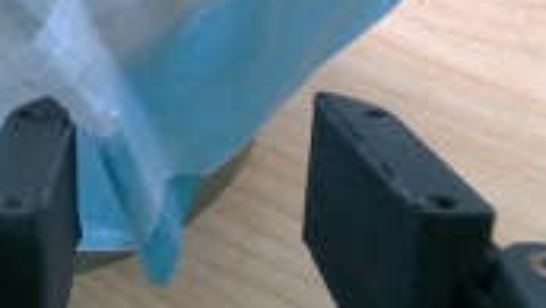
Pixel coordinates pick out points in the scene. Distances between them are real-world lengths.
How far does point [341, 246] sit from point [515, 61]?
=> That's roughly 19.5 centimetres.
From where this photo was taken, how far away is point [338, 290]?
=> Maybe 9.8 centimetres.
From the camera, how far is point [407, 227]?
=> Looks like 7.8 centimetres.
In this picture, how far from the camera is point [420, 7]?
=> Roughly 29.5 centimetres from the viewpoint.
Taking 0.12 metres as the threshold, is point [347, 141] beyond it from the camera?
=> Nope
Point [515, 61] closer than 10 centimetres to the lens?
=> Nope
